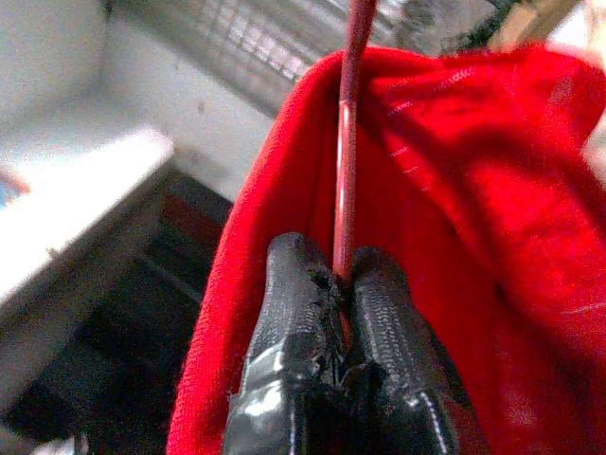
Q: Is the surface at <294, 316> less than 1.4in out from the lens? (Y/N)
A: N
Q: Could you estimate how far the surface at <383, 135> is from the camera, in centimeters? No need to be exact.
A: 14cm, roughly.
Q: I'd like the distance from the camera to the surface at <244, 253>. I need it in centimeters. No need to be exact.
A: Looks like 9cm.
